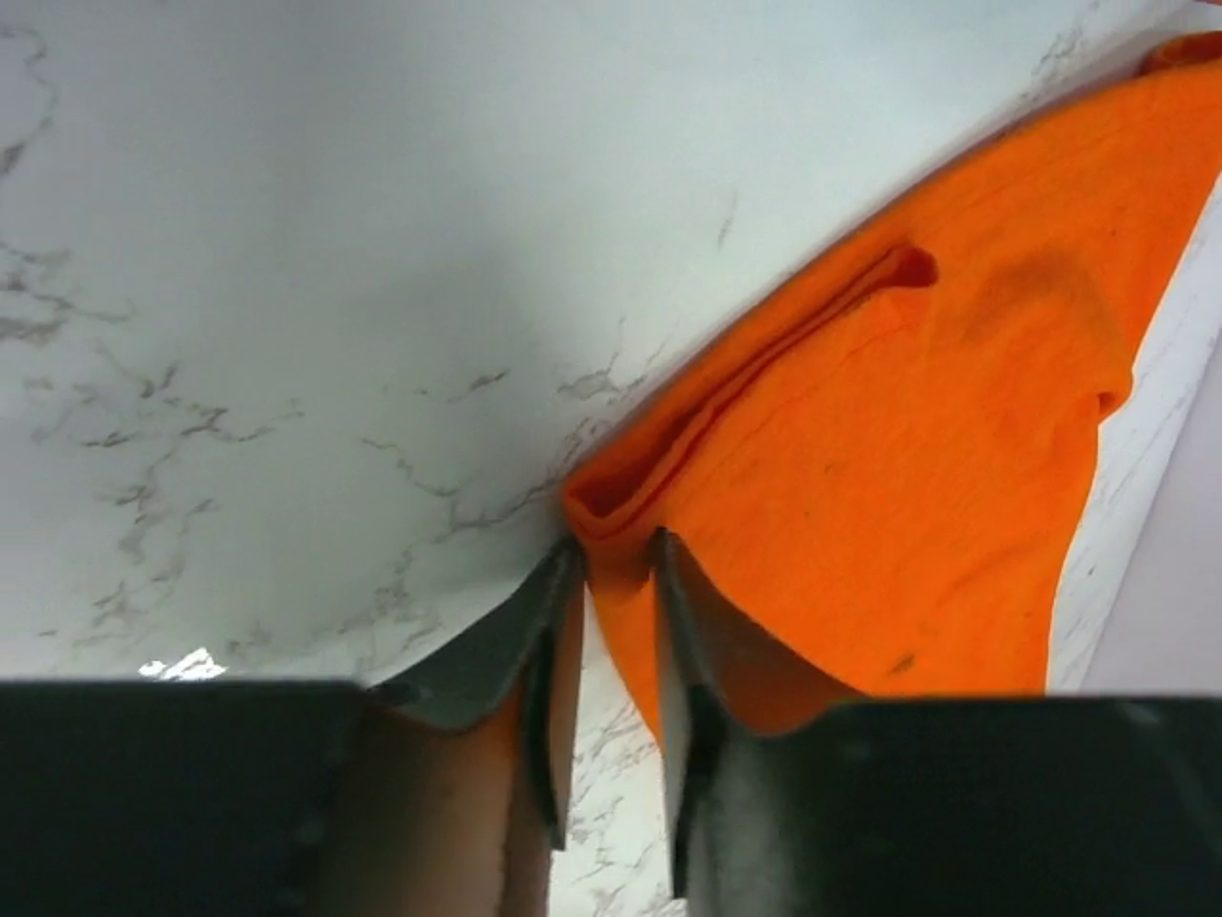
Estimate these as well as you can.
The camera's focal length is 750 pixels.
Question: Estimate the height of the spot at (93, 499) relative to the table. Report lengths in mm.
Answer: 0 mm

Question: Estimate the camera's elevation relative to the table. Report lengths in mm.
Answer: 99 mm

